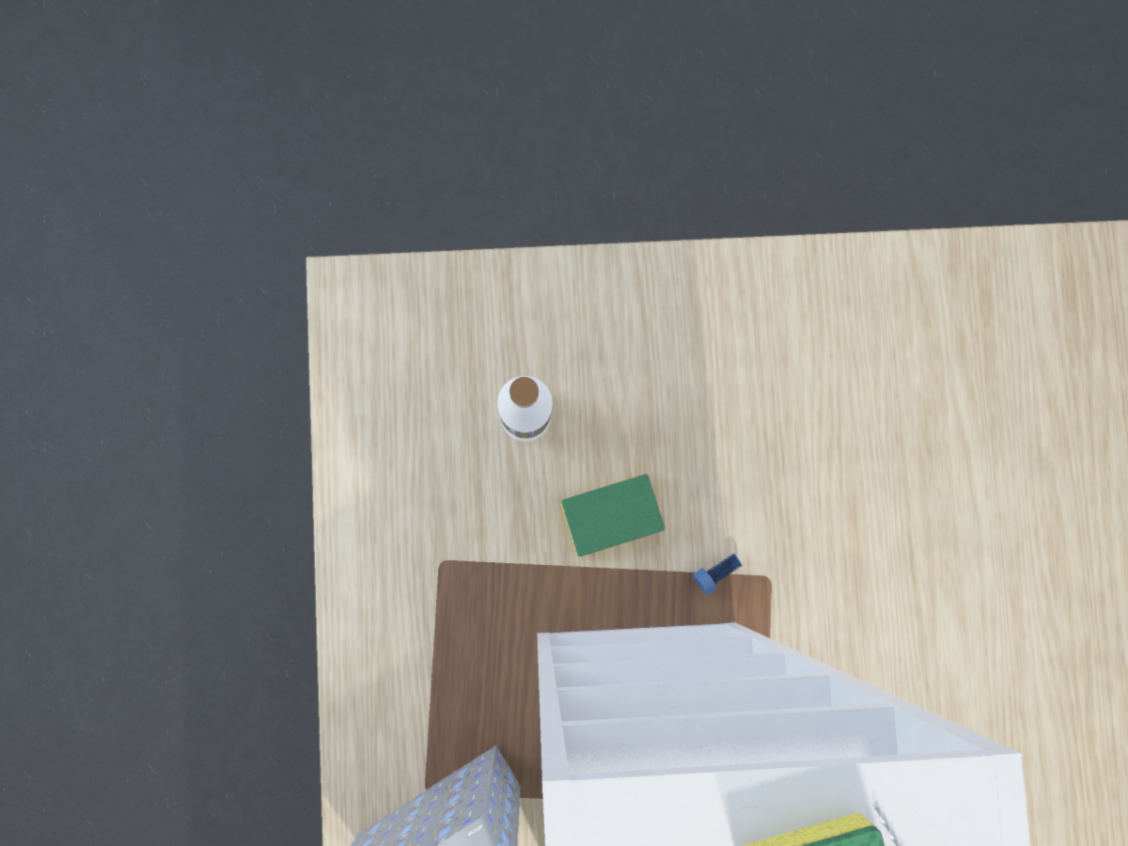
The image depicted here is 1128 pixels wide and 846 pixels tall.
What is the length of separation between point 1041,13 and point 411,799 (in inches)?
87.31

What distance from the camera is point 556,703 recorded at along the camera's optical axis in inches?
27.90

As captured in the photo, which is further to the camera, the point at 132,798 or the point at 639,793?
the point at 132,798

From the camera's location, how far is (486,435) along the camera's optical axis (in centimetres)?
122.3

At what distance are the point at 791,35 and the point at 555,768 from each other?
213.4 cm

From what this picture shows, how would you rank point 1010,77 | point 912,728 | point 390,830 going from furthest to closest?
point 1010,77 > point 390,830 > point 912,728

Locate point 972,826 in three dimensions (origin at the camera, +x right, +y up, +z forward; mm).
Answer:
(204, -202, 495)

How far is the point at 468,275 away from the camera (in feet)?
4.081

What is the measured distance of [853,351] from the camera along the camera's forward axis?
1.249 metres

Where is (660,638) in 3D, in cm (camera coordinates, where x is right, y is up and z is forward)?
(11.5, -25.9, 118.9)

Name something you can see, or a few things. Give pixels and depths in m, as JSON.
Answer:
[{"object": "bolt", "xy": [716, 573], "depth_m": 1.191}, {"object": "sponge", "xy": [612, 515], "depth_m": 1.190}]

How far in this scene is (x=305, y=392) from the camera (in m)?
2.162

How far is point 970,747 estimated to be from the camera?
52.6 cm

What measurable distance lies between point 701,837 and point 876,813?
88 millimetres

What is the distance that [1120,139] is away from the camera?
2.282 metres

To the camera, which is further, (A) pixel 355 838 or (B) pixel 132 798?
(B) pixel 132 798

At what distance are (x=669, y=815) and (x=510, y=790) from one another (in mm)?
654

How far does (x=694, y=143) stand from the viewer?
2250 mm
